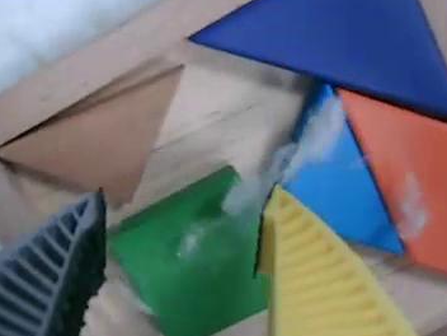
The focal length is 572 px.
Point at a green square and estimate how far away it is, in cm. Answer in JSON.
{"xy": [184, 265], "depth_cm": 13.8}
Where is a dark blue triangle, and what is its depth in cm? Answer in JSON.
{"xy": [343, 22], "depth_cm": 12.7}
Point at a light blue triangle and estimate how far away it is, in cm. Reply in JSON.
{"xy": [336, 180], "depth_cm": 13.5}
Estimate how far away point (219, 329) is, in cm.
14.2
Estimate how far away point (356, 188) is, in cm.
13.6
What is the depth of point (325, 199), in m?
0.136
